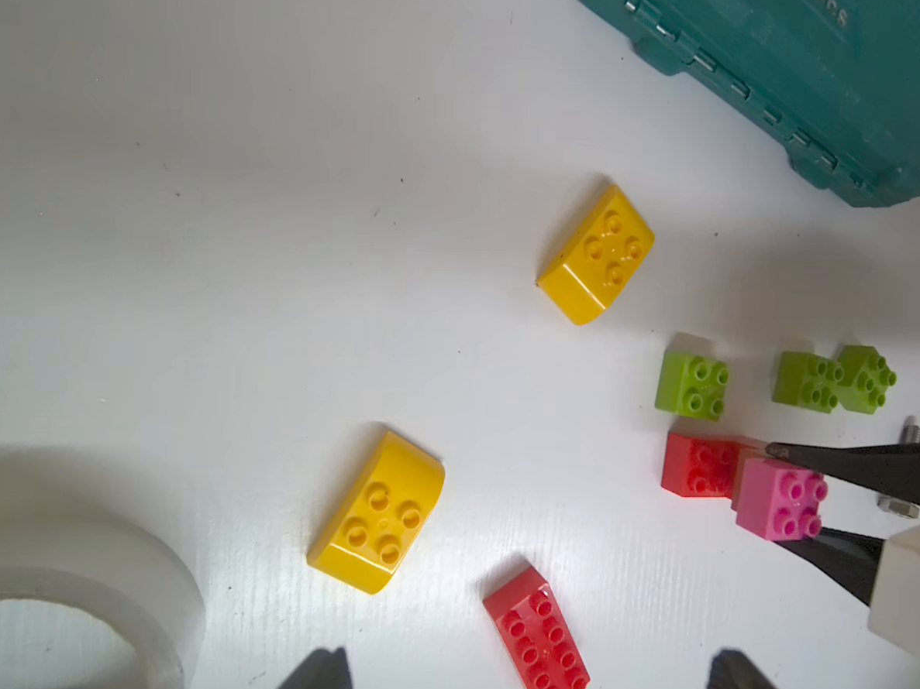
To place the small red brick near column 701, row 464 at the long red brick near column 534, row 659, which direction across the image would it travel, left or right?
left

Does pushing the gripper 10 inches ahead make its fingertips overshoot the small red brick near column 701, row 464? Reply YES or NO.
YES

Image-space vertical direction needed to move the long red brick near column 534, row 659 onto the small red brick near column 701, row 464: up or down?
up

